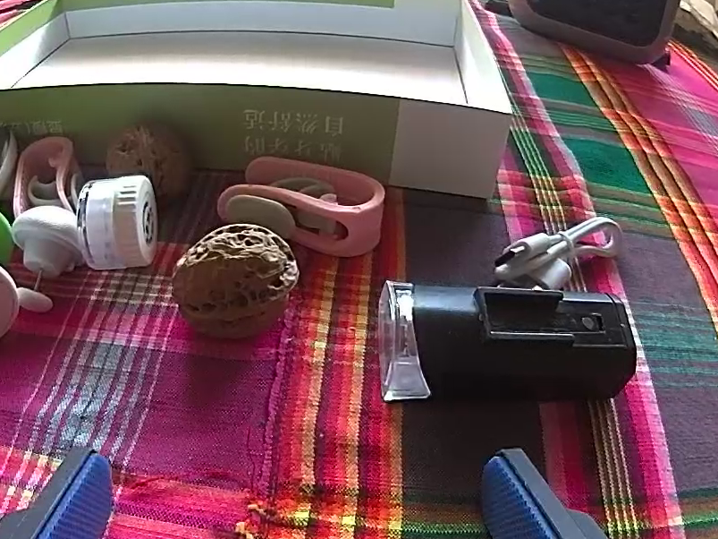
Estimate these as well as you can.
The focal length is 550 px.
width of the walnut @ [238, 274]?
Approximately 3.1 centimetres
